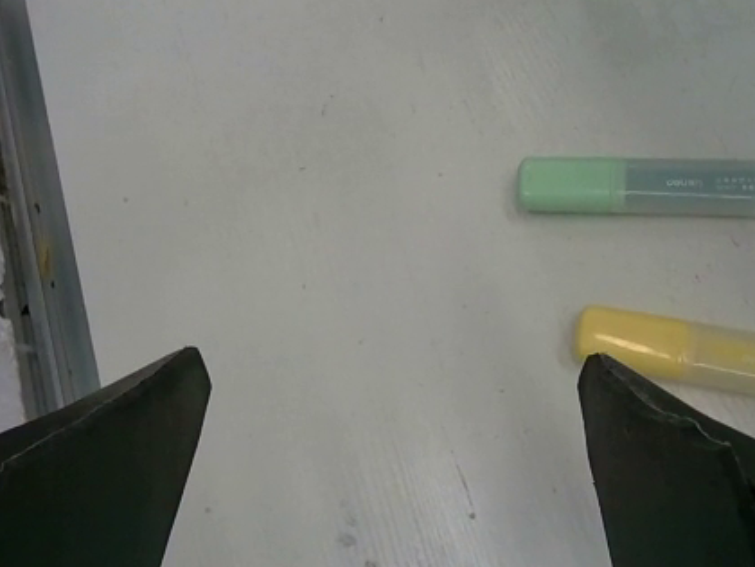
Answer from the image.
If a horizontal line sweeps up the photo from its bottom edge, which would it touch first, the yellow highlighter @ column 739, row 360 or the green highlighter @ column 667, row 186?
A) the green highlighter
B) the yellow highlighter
B

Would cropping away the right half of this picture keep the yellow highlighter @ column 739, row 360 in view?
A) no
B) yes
A

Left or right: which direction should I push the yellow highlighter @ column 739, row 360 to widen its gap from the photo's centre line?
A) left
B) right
B

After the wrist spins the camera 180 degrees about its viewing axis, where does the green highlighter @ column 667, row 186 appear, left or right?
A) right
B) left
B

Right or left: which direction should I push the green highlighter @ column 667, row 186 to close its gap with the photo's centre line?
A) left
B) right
A

